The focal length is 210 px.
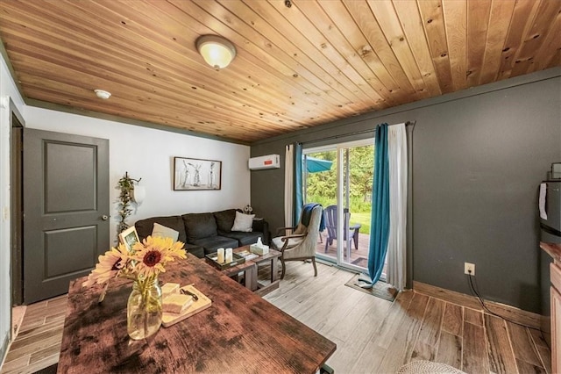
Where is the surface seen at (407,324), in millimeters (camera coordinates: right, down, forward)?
(1211, 1312, 2025)

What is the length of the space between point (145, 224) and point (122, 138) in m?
1.32

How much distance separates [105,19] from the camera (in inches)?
50.3

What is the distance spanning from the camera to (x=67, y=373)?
654 mm

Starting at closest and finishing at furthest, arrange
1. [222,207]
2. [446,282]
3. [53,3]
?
[53,3]
[446,282]
[222,207]

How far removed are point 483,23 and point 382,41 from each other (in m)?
0.59

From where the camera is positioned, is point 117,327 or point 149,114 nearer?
point 117,327

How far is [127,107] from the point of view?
2707 millimetres

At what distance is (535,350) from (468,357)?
1.86 feet

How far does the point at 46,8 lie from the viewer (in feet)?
3.91

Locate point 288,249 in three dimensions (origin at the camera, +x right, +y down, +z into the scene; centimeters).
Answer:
(12, 89, 301)

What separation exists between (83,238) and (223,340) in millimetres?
2945

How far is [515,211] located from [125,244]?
125 inches

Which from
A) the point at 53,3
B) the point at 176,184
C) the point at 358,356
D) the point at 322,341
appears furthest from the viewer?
the point at 176,184

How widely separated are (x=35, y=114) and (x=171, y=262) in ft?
8.80

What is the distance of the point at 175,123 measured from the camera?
3.42 meters

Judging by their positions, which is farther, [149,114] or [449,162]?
[149,114]

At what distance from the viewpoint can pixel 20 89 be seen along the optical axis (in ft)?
7.11

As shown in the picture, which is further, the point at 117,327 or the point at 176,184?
the point at 176,184

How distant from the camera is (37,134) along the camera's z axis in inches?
93.2

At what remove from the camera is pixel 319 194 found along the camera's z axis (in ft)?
12.9

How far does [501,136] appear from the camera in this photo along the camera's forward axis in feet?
6.92

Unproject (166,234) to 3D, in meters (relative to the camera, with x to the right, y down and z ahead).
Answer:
(-1.62, 0.68, 3.00)
